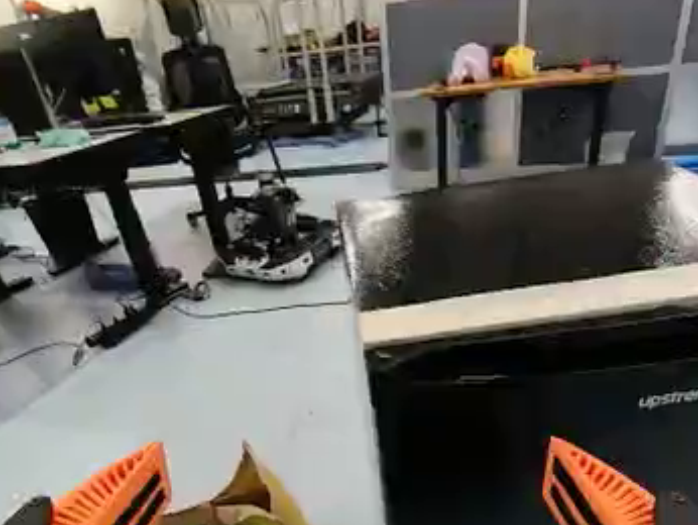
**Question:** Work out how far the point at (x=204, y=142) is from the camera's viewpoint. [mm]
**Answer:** Close to 2392 mm.

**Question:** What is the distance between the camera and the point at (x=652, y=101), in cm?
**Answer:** 291.6 cm, roughly.

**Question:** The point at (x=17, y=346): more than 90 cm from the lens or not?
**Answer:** yes

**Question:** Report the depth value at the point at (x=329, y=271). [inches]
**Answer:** Estimated at 96.6 in.

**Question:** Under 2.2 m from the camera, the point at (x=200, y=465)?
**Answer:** yes

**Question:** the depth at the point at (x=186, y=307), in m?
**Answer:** The depth is 2.264 m.

